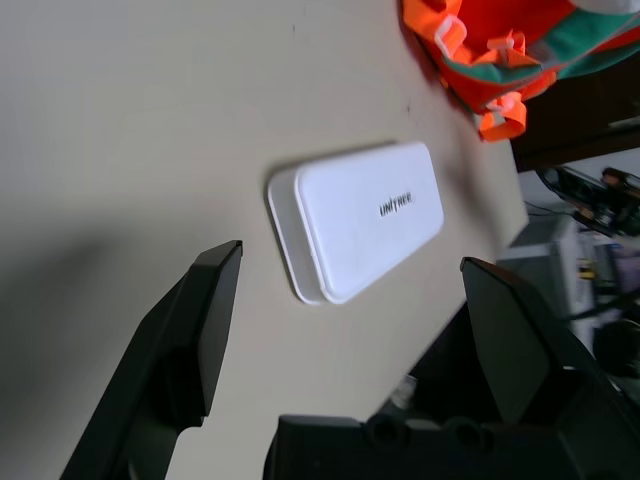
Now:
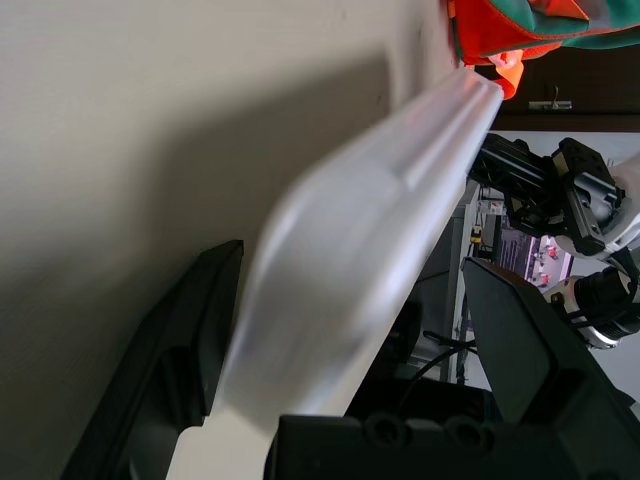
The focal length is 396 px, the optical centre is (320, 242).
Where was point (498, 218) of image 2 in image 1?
[608, 248]
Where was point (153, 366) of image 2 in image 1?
on the gripper
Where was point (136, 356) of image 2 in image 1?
on the gripper
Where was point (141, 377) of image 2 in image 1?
on the gripper
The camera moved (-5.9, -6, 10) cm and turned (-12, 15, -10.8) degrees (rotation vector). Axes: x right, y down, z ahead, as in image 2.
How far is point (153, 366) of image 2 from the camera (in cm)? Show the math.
Match in image 1: it moves with the camera, so can't triangulate
Depth by eye ≈ 7.2 cm
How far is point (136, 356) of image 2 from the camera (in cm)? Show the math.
Match in image 1: it moves with the camera, so can't triangulate
Depth by eye ≈ 7.5 cm
